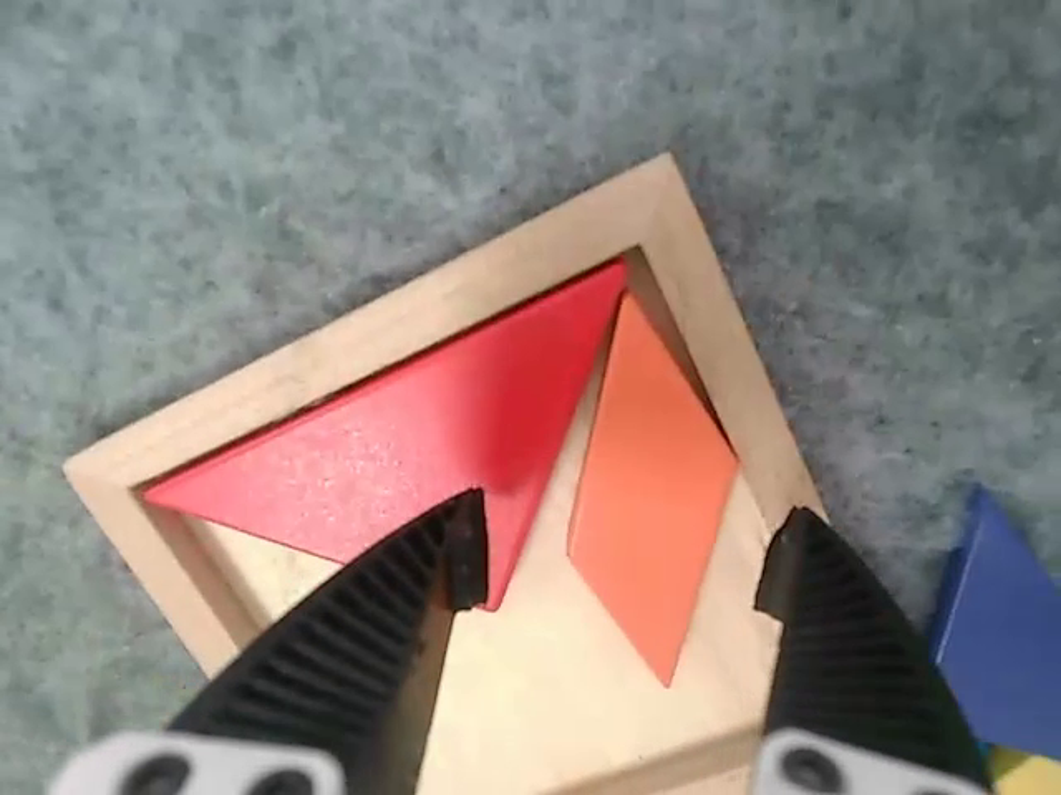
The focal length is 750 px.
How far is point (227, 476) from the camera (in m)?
0.139
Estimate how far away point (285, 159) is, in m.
0.129
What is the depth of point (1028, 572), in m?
0.132
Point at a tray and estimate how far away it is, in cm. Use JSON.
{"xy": [382, 338], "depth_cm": 13.0}
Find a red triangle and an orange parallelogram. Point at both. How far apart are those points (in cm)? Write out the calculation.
Red triangle: pixel (431, 424), depth ≈ 13.4 cm
Orange parallelogram: pixel (654, 481), depth ≈ 13.6 cm
Offset across the image ≈ 4.1 cm
Depth offset = 13.6 - 13.4 = 0.2 cm
Distance = sqrt(offset across the image^2 + depth offset^2) = sqrt(4.1^2 + 0.2^2) = 4.1 cm
